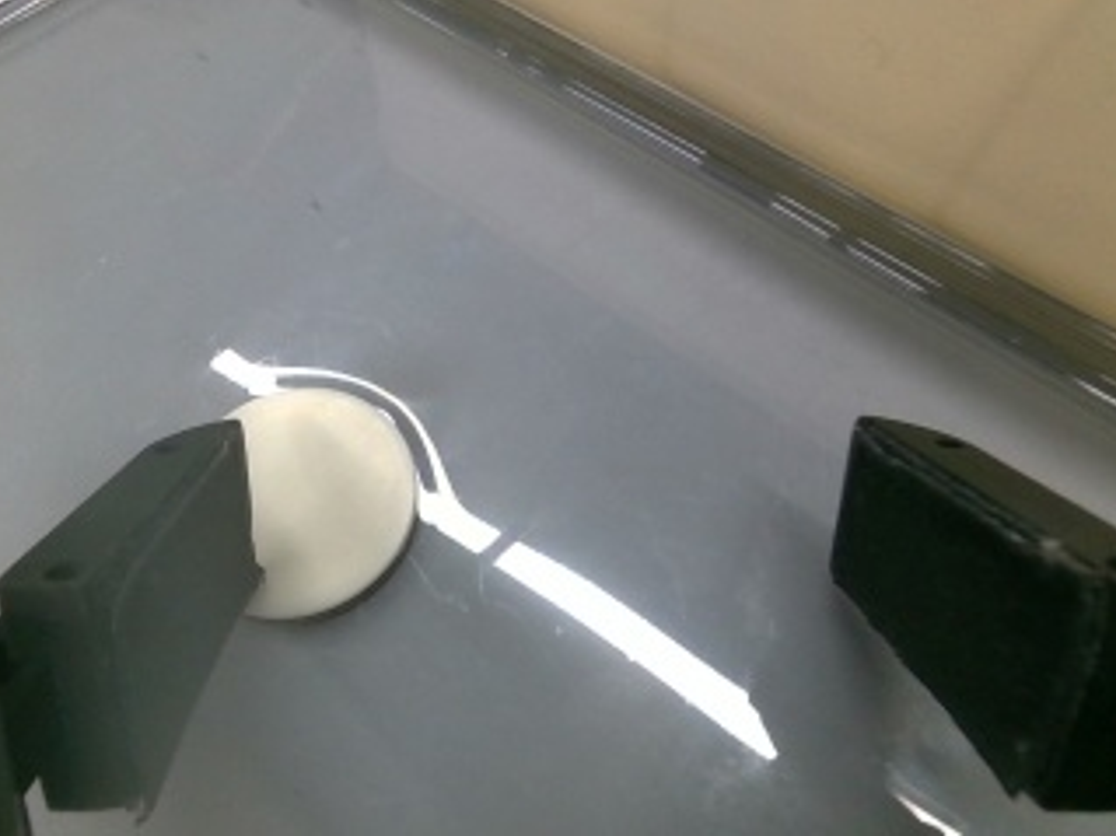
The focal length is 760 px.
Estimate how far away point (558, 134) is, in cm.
14.8
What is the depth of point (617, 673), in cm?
10.1
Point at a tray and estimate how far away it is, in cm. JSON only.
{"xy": [85, 257], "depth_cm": 14.0}
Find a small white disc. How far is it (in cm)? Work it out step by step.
Pixel: (337, 498)
Opposite edges: (318, 389), (337, 606)
Span in pixels = √((337 - 318)² + (606 - 389)²) = 218 px
Physical span ≈ 3.3 cm
Depth = focal length · physical span / span in pixels = 760 · 3.3 / 218 = 11.5 cm
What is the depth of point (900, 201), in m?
0.131
